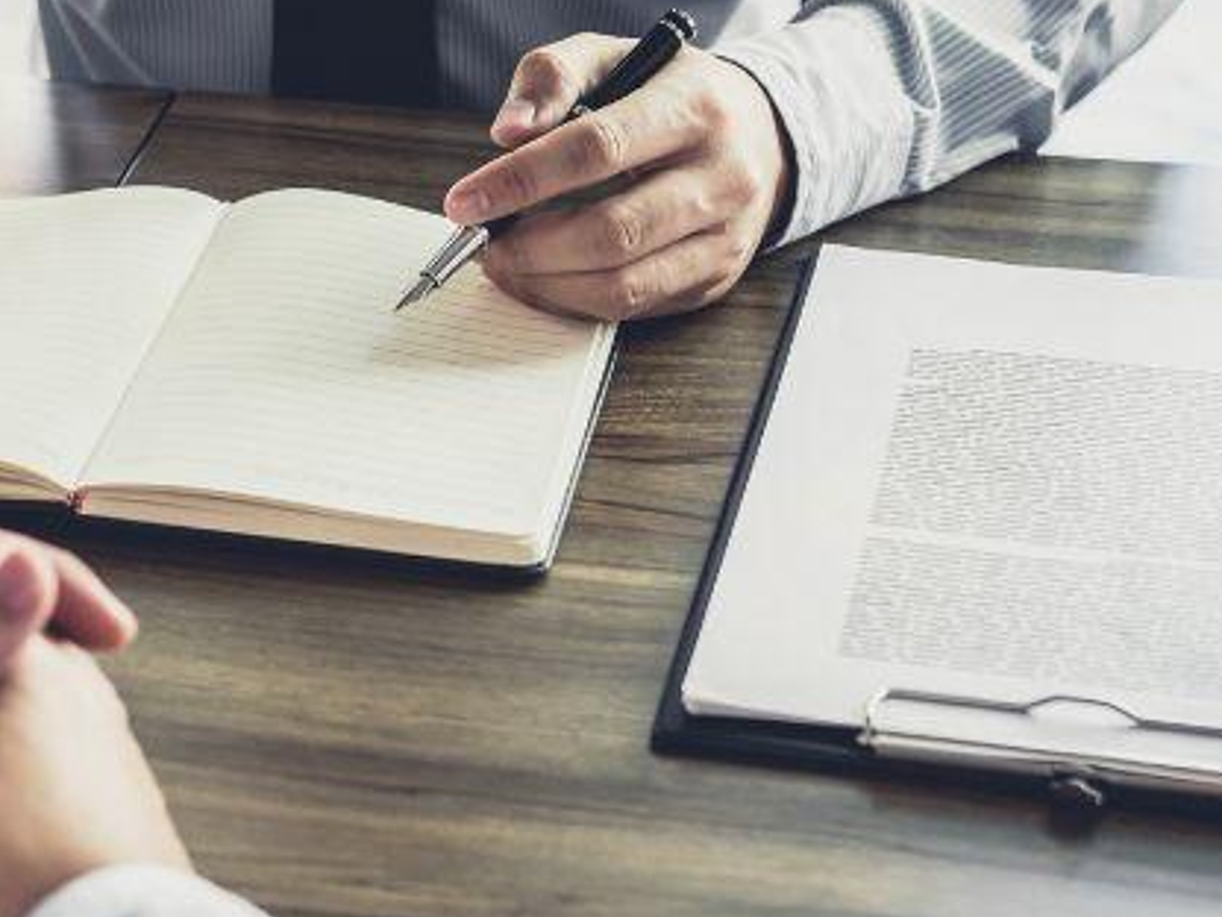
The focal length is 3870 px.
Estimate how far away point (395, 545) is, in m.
1.07
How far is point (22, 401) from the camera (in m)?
1.12
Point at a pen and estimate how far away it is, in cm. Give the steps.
Location: (588, 98)
Edge pixels: (400, 310), (688, 16)
Size in the image = √((688 - 400)² + (310 - 16)²) = 412 px
Real size ≈ 13.0 cm
Distance from the camera = focal length × real size / size in the image = 3870 × 13.0 / 412 = 122.1 cm
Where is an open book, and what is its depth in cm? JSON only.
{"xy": [165, 374], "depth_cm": 113.9}
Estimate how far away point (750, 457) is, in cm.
110.8
